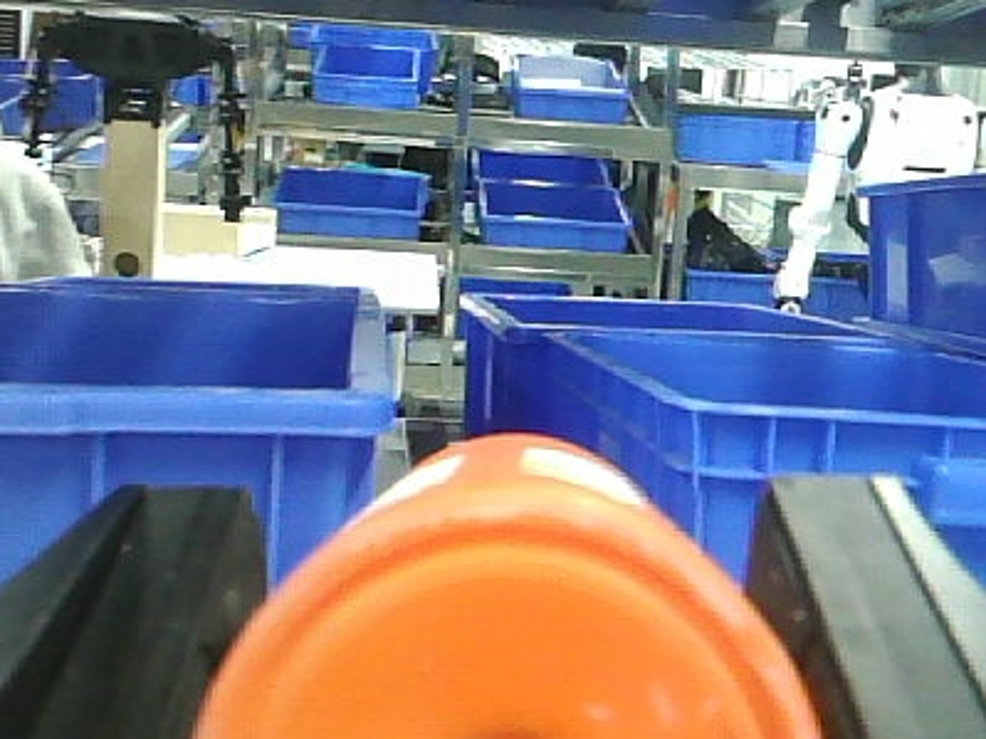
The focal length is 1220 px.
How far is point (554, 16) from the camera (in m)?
1.258
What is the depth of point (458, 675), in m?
0.082
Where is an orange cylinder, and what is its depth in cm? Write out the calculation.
Pixel: (505, 668)
Edge pixels: (233, 647), (782, 647)
Size in pixels = 782 - 233 = 549 px
Physical size: about 3.7 cm
Distance = focal length * physical size / size in pixels = 1220 * 3.7 / 549 = 8.2 cm
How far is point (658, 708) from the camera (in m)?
0.080
